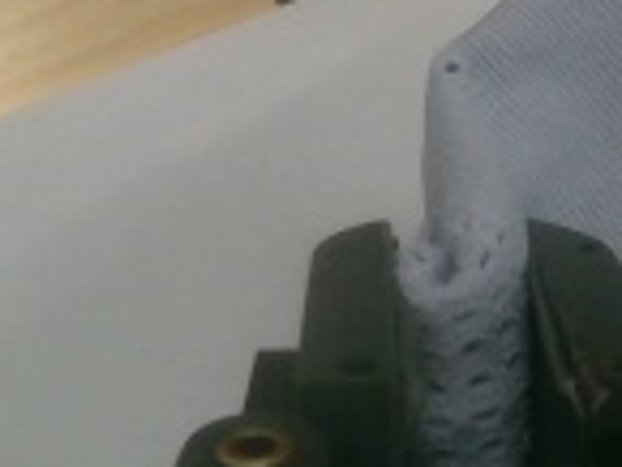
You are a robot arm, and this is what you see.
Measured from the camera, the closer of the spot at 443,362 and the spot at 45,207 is the spot at 443,362.
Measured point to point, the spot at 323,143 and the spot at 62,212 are 2.8 in apart.
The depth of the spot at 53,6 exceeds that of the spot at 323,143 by 2.2 in.
